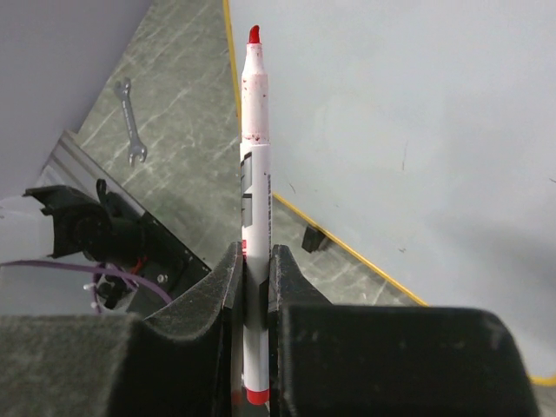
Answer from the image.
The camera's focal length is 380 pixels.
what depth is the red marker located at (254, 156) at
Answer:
5 in
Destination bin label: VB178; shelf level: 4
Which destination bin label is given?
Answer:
Bin VB178
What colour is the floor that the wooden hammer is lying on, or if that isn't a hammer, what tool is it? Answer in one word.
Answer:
Wrench
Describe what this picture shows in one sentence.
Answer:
A black gripper holds a white marker with a red tip upright over a white board with yellow edging, with a wrench lying on the grey floor to the left.
